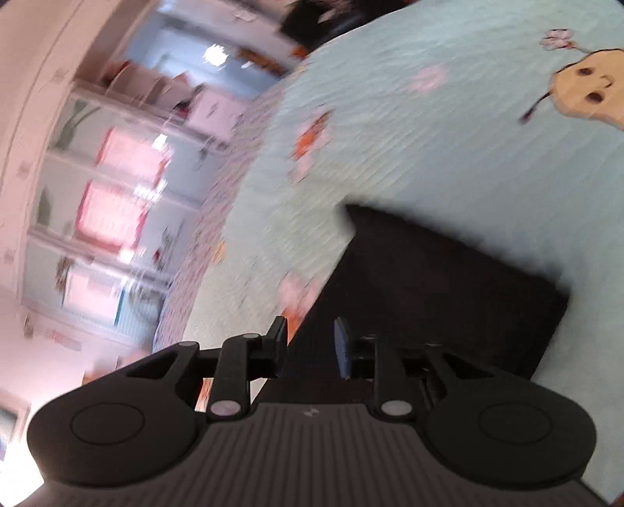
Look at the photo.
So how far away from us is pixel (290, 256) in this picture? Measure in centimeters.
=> 38.6 centimeters
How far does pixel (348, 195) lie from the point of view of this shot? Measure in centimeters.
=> 31.4 centimeters
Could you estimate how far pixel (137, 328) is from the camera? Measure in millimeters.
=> 2385 millimeters
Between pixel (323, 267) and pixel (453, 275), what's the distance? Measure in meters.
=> 0.160 meters
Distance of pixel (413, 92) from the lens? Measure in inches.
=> 10.4 inches
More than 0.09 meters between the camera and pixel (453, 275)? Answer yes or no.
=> yes
